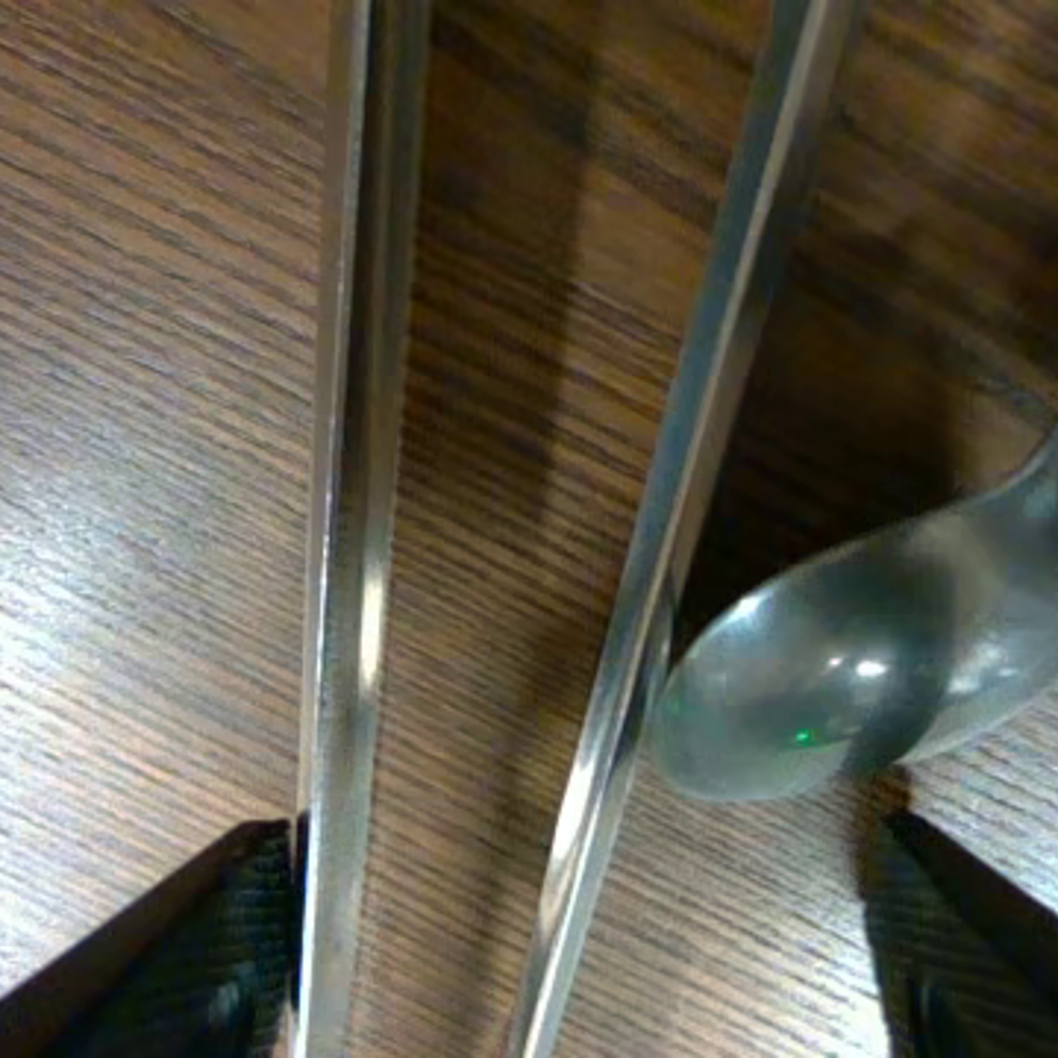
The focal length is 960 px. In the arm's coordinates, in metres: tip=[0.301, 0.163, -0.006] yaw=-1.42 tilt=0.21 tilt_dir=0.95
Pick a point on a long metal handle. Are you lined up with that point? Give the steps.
Long metal handle: at (333, 792)
Going straight down, the gripper lands at: (586, 835)
Gap right in the picture ≈ -0.027 m
Gap up in the picture ≈ 0.003 m
Picture right, in the arm's axes = (cos(yaw), sin(yaw)) = (cos(-1.42), sin(-1.42)) = (0.150, -0.989)
Picture up, in the arm's axes = (-sin(yaw), cos(yaw)) = (0.989, 0.150)
Move = gap right · picture right + gap up · picture up = -0.027 · (0.150, -0.989) + 0.003 · (0.989, 0.150) = (-0.001, 0.027) m
Goal = tip + move = (0.301, 0.163) + (-0.001, 0.027) = (0.300, 0.190) m
Length of the move = √((-0.001)² + 0.027²) = 0.027 m
Lined up (within 0.02 m)? 0.027 ≥ 0.02, so no
